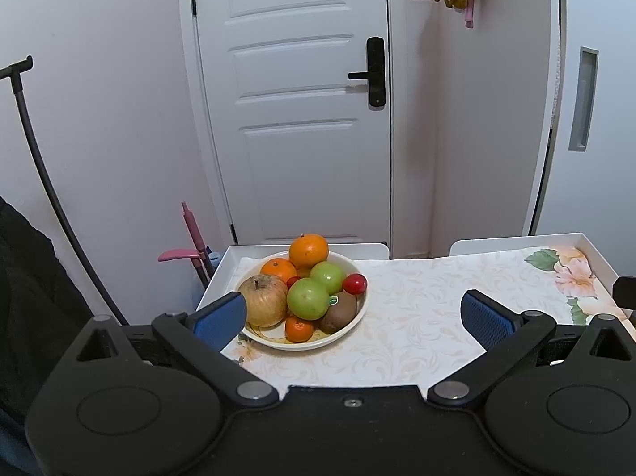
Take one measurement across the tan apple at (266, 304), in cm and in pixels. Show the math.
Actual size ≈ 7.4 cm
Edge pixels: (258, 273), (273, 327)
Size in the image = √((273 - 258)² + (327 - 273)²) = 56 px
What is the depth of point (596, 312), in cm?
40.2
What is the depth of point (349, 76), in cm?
115.8
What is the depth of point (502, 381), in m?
0.060
